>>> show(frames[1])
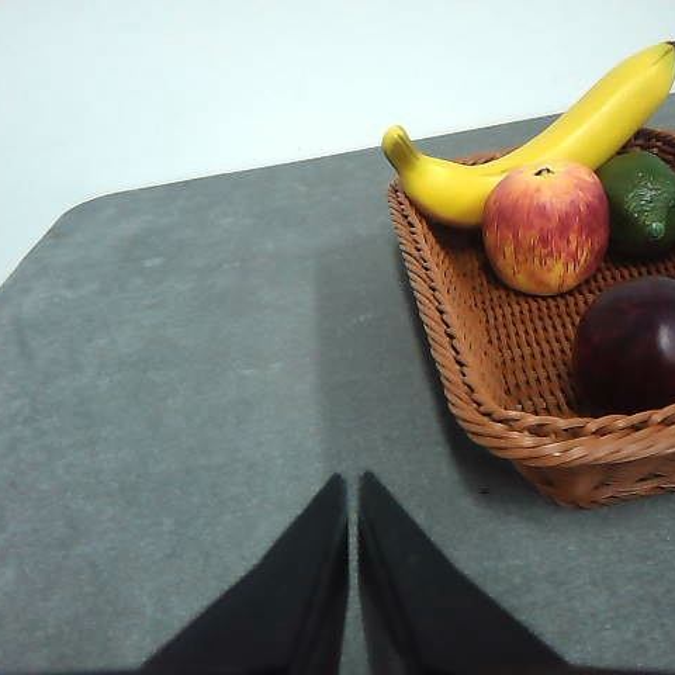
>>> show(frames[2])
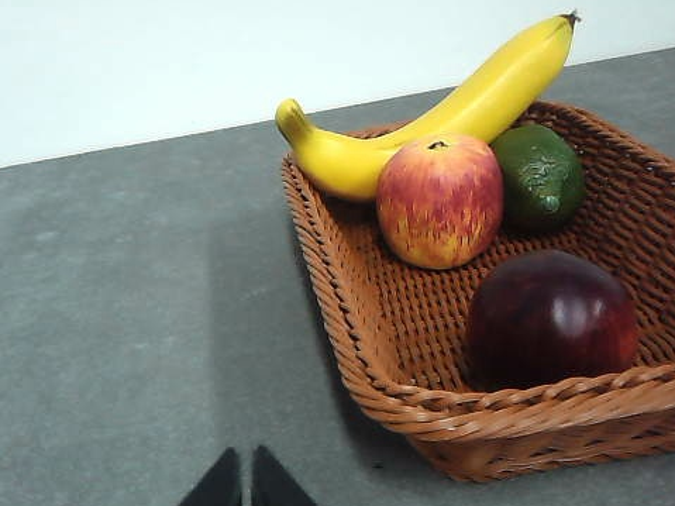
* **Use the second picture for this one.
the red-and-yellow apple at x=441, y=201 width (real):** 67 mm
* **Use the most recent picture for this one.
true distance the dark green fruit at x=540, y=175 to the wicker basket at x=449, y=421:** 215 mm
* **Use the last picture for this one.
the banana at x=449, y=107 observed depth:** 406 mm
